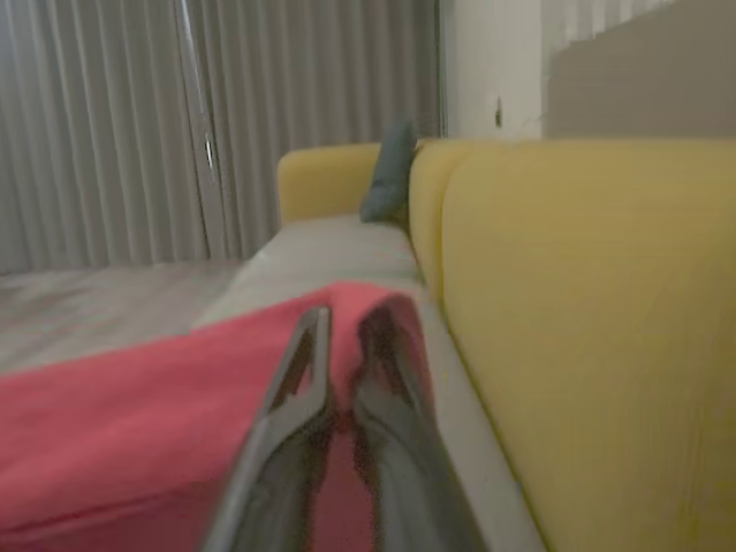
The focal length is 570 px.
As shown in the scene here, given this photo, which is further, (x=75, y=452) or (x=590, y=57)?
(x=590, y=57)

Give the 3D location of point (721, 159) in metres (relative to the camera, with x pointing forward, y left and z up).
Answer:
(0.472, -0.287, 0.095)

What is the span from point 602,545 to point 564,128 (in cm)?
119.5

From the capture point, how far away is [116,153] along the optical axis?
3573mm

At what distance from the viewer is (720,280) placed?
0.358 metres

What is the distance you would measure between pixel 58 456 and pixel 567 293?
18.94 inches

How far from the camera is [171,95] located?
349.5 cm

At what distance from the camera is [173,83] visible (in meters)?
3.480

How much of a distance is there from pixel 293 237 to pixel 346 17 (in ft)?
6.138

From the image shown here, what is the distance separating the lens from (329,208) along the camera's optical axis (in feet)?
8.723

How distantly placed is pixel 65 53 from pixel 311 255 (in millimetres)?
2706

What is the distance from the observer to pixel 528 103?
5.750 feet

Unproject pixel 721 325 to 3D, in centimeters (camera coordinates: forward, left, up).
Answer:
(35.3, -21.5, -3.0)

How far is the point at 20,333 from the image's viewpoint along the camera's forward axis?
2.415m

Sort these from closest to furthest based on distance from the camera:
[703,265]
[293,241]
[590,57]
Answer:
[703,265] < [590,57] < [293,241]

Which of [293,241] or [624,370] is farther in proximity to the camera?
[293,241]

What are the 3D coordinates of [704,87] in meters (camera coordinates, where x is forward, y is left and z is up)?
(0.840, -0.487, 0.274)

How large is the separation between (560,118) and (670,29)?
547 mm

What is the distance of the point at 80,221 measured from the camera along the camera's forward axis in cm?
366.6

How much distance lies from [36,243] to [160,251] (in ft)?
2.811

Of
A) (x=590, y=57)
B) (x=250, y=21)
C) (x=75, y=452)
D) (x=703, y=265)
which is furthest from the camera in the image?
(x=250, y=21)

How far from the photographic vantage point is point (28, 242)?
12.114 ft

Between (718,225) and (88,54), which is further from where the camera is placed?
(88,54)
